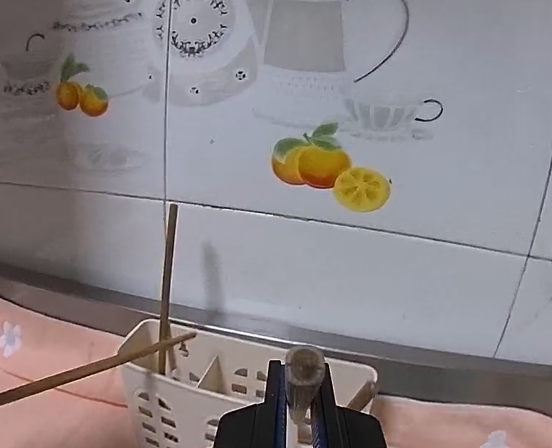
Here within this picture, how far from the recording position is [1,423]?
38.7 centimetres

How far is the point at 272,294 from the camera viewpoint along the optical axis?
16.36 inches

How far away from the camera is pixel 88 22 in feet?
1.200

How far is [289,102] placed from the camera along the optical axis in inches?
13.90

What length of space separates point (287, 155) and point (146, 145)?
131 millimetres

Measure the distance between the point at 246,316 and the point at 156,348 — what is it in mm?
106

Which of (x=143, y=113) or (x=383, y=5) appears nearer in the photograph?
(x=383, y=5)

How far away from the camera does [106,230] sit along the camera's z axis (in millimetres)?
436

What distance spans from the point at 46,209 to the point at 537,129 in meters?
0.481

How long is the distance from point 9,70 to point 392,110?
390 millimetres

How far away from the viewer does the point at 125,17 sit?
35.7 cm

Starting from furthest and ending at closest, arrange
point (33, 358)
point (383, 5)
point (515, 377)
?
1. point (33, 358)
2. point (515, 377)
3. point (383, 5)

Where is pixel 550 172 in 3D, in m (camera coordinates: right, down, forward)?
(0.223, -0.047, 0.316)

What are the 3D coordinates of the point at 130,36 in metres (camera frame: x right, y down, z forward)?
(-0.130, -0.169, 0.363)

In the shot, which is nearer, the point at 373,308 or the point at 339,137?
the point at 339,137

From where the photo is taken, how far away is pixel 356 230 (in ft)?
1.232

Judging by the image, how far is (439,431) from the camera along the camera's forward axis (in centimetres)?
37.9

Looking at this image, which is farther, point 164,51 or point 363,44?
point 164,51

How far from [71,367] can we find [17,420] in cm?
9.0

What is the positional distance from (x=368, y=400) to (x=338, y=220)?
15.0 cm

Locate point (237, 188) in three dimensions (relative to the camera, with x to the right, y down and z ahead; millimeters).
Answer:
(-34, -31, 389)

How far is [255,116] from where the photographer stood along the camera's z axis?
1.190ft

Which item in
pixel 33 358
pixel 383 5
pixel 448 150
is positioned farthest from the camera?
pixel 33 358
